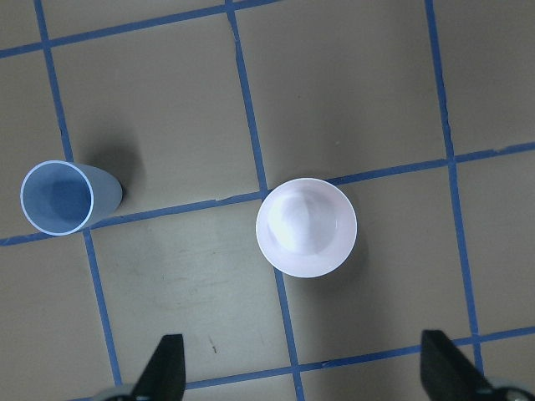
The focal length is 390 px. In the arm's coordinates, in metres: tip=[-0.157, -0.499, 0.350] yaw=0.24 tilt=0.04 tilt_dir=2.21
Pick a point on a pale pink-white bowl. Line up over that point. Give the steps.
Pale pink-white bowl: pixel (307, 225)
Spot straight below the gripper: (285, 225)
Error right in the image ≈ 0.028 m
Error up in the image ≈ -0.002 m
Image right, in the arm's axes = (cos(yaw), sin(yaw)) = (cos(0.24), sin(0.24)) = (0.971, 0.238)
Image up, in the arm's axes = (-sin(yaw), cos(yaw)) = (-0.238, 0.971)
Move = error right × image right + error up × image up = 0.028 × (0.971, 0.238) + (-0.002) × (-0.238, 0.971) = (0.028, 0.005) m
Target = tip + move = (-0.157, -0.499) + (0.028, 0.005) = (-0.129, -0.494) m
Distance to move = √(0.028² + 0.005²) = 0.028 m
Lined up before moving (within 0.02 m)? 0.028 ≥ 0.02, so no
